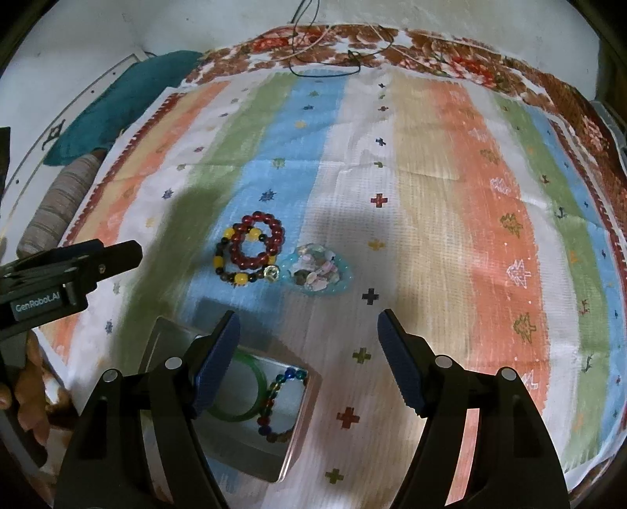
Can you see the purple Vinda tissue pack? No
Find a striped cloth and give the pixel. If something is missing from the image, reply NOT_FOUND. (470,219)
